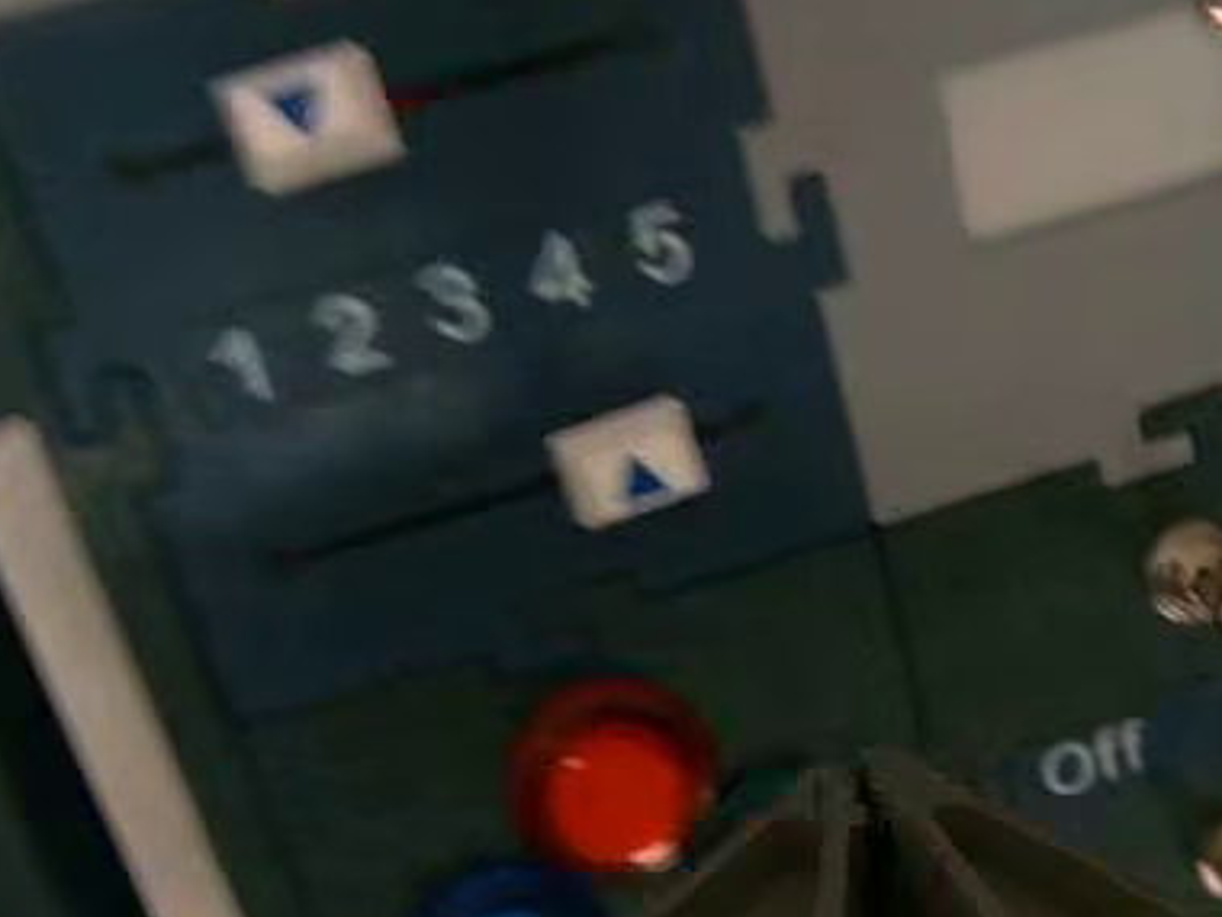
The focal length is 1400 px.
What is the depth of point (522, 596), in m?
0.207
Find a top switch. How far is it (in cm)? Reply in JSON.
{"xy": [303, 104], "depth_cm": 17.1}
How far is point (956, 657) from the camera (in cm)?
22.3
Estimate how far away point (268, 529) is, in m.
0.197
